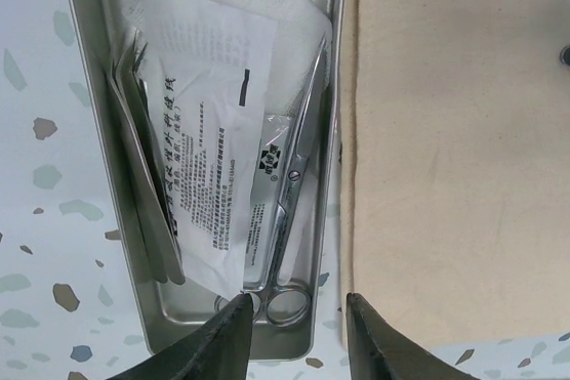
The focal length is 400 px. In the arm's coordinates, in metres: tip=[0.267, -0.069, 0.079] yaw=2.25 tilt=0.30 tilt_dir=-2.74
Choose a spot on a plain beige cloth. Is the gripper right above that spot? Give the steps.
Plain beige cloth: pixel (492, 203)
Where the gripper would land: (294, 217)
Offset right in the picture ≈ 0.105 m
Offset up in the picture ≈ 0.001 m
Picture right, in the arm's axes = (cos(yaw), sin(yaw)) = (cos(2.25), sin(2.25)) = (-0.628, 0.778)
Picture up, in the arm's axes = (-sin(yaw), cos(yaw)) = (-0.778, -0.628)
Move = offset right × picture right + offset up × picture up = 0.105 × (-0.628, 0.778) + 0.001 × (-0.778, -0.628) = (-0.067, 0.081) m
Goal = tip + move = (0.267, -0.069) + (-0.067, 0.081) = (0.200, 0.012) m
Distance to move = √((-0.067)² + 0.081²) = 0.105 m
Lined up (within 0.02 m)? 0.105 ≥ 0.02, so no
